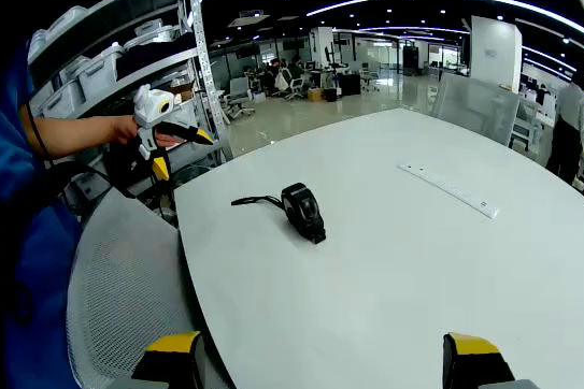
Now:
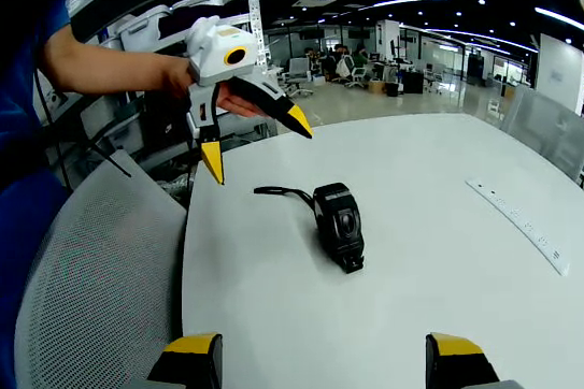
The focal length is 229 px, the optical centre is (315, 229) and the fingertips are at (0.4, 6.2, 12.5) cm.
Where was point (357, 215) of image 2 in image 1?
[315, 203]
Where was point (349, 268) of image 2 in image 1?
[316, 240]
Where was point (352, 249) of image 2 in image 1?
[315, 226]
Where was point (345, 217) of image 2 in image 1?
[307, 203]
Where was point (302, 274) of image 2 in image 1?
[285, 252]
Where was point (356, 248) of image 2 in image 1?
[318, 225]
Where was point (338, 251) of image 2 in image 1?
[306, 229]
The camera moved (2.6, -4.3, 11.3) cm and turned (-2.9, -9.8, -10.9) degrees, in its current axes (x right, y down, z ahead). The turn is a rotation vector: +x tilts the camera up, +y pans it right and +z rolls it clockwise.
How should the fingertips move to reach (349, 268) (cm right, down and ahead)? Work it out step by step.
Match in image 1: (316, 240)
Lens distortion: small
With the camera's turn undone = (316, 240) rotated by (2.9, 9.8, 10.9) degrees = (354, 232)
Shift in y = 232 − 268 = -36 px
Pixels from centre = 232 − 229 = 3 px
Depth = (focal length × move down − pixels from centre × move ahead) ÷ shift = (229 × (-4.3) − 3 × 11.3) ÷ (-36) = (-984.7 − 33.9) ÷ (-36) = -1018.6 ÷ (-36) = 28.3 cm
Right of the camera = (x − centre x) × depth ÷ focal length = (349 − 315) × 28.3 ÷ 229 = 4.2 cm
Down from the camera = (y − centre y) × depth ÷ focal length = (268 − 229) × 28.3 ÷ 229 = 4.8 cm
From the fingertips = (right, down, depth) − fingertips = (4.2, 4.8, 28.3) − (0.4, 6.2, 12.5) = (3.8, -1.4, 15.8) cm
Is that point where the fingertips would close? no
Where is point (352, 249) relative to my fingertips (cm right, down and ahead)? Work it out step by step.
Match in image 1: (315, 226)
Lens distortion: small
With the camera's turn undone = (315, 226) rotated by (2.9, 9.8, 10.9) degrees = (356, 218)
Shift in y = 218 − 249 = -31 px
Pixels from centre = 218 − 229 = -11 px
Depth = (focal length × move down − pixels from centre × move ahead) ÷ shift = (229 × (-4.3) − (-11) × 11.3) ÷ (-31) = (-984.7 − (-124.3)) ÷ (-31) = -860.4 ÷ (-31) = 27.8 cm
Right of the camera = (x − centre x) × depth ÷ focal length = (352 − 315) × 27.8 ÷ 229 = 4.5 cm
Down from the camera = (y − centre y) × depth ÷ focal length = (249 − 229) × 27.8 ÷ 229 = 2.4 cm
From the fingertips = (right, down, depth) − fingertips = (4.5, 2.4, 27.8) − (0.4, 6.2, 12.5) = (4.1, -3.8, 15.3) cm
Is that point where the fingertips would close? no
